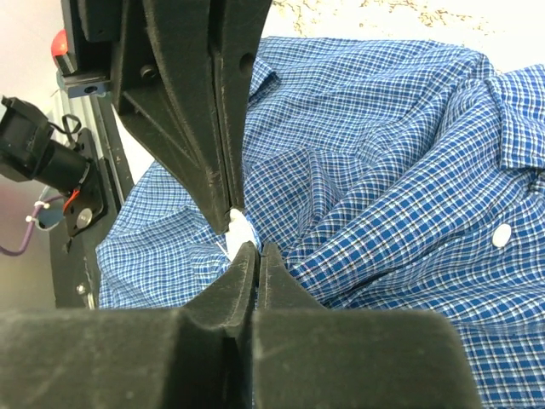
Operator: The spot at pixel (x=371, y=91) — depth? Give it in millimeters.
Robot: Approximately 311 mm.
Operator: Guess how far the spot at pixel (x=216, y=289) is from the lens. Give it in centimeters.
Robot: 9.3 cm.
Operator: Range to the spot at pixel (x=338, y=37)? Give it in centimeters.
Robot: It's roughly 38.7 cm from the lens.
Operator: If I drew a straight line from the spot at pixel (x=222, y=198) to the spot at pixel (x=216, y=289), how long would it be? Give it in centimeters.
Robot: I'd say 7.1 cm.
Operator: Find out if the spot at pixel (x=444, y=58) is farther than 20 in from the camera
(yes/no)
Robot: No
